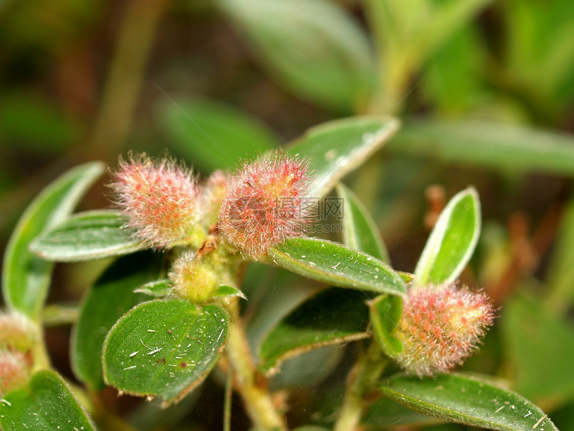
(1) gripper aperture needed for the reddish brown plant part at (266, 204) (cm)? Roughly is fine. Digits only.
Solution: 1
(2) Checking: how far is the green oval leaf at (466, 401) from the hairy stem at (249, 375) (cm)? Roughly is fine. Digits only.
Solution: 3
